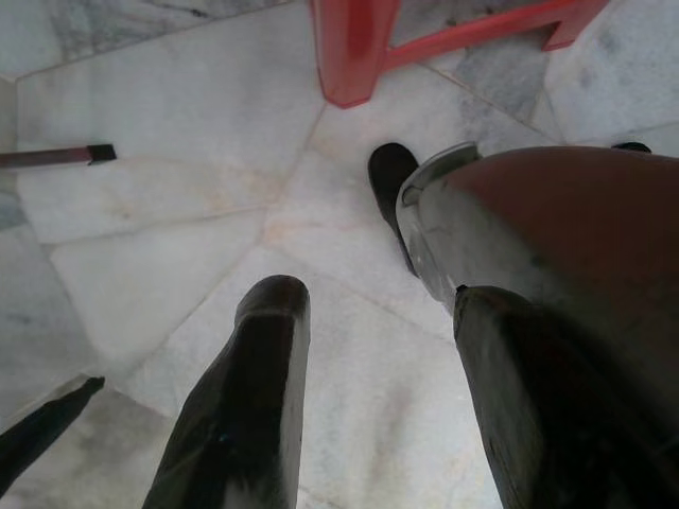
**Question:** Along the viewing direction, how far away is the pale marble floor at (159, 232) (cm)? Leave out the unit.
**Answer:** 62.4

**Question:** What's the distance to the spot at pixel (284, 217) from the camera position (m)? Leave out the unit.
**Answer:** 0.611

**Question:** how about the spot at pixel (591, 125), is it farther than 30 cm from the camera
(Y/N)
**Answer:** Y

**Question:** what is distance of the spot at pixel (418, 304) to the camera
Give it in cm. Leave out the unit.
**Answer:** 62.1

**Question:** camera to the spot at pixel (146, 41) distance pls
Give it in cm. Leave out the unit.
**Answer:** 58.2

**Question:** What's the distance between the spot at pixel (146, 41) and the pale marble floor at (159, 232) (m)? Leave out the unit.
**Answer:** 0.263

